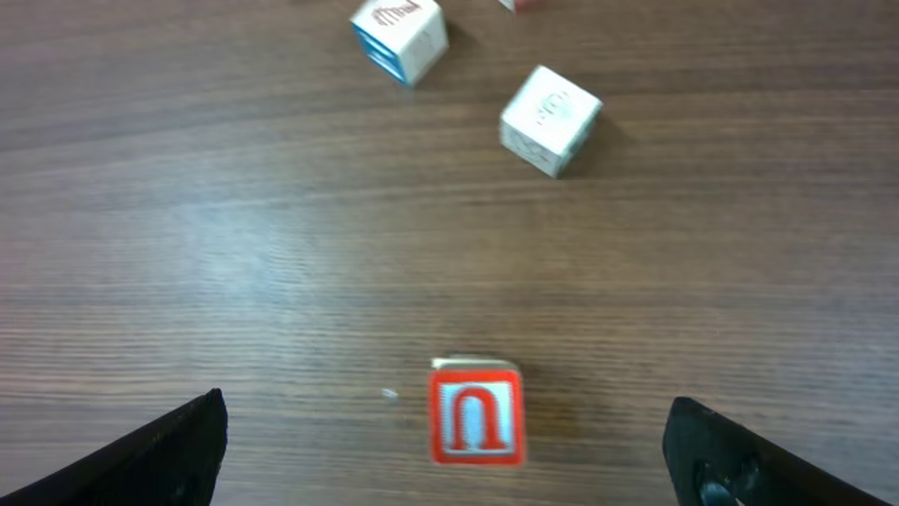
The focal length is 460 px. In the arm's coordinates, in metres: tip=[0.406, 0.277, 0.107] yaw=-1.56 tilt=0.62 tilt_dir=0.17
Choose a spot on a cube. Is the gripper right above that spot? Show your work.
Cube: pixel (551, 113)
Spot straight below the gripper: (465, 386)
Gap right in the image ≈ 0.034 m
Gap up in the image ≈ 0.111 m
Image right, in the arm's axes = (cos(yaw), sin(yaw)) = (cos(-1.56), sin(-1.56)) = (0.011, -1.000)
Image up, in the arm's axes = (-sin(yaw), cos(yaw)) = (1.000, 0.011)
Move = gap right × image right + gap up × image up = 0.034 × (0.011, -1.000) + 0.111 × (1.000, 0.011) = (0.111, -0.033) m
Goal = tip + move = (0.406, 0.277) + (0.111, -0.033) = (0.517, 0.244) m
Length of the move = √(0.111² + (-0.033)²) = 0.116 m
Lined up (within 0.02 m)? 0.116 ≥ 0.02, so no
